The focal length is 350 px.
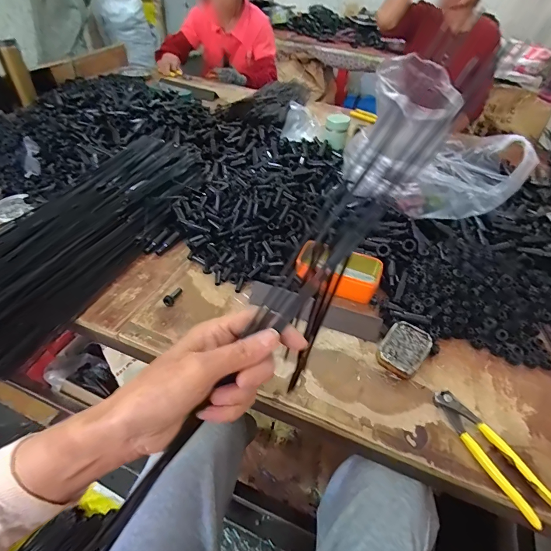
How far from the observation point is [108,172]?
2.404ft

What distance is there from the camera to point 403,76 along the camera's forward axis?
642mm

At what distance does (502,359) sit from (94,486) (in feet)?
3.652

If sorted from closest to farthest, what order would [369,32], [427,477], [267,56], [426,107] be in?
[427,477]
[426,107]
[267,56]
[369,32]

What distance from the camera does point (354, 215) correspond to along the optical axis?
0.715m

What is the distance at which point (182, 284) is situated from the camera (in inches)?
24.53

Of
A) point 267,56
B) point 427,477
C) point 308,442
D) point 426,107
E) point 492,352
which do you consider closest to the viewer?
point 427,477

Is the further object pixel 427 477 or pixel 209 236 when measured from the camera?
pixel 209 236

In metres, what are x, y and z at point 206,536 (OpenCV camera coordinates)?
(-0.088, 0.333, 0.452)

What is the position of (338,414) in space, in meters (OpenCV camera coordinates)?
(0.085, 0.185, 0.474)

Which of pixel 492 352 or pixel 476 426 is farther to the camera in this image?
pixel 492 352

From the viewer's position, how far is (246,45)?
5.090 ft

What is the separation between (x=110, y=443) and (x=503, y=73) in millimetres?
2247

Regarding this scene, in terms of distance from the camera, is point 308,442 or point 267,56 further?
point 267,56

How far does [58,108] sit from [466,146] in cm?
104.0

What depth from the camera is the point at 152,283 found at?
2.044ft

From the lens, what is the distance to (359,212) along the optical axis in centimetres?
72.2

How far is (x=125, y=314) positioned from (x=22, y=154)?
55.1cm

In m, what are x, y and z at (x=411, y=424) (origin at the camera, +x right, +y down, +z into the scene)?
(0.180, 0.196, 0.468)

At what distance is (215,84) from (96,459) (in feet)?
4.545

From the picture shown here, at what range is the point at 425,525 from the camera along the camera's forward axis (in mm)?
446

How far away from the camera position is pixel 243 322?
27.6 cm

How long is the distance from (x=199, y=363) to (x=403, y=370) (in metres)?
0.362
